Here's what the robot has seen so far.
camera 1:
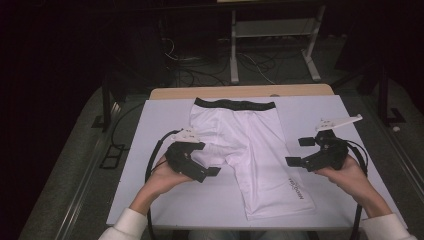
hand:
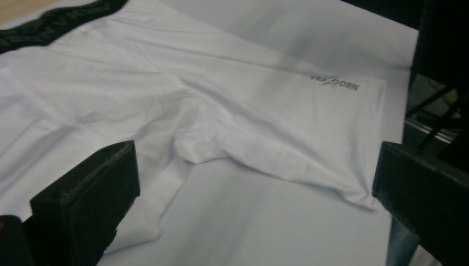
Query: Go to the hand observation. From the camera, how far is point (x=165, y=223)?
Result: Approximately 201 millimeters.
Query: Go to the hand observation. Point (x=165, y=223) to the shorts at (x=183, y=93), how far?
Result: Approximately 142 millimeters.
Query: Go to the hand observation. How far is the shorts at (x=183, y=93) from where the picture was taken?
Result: Approximately 275 millimeters.
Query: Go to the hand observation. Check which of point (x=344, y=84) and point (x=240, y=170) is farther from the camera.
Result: Point (x=344, y=84).
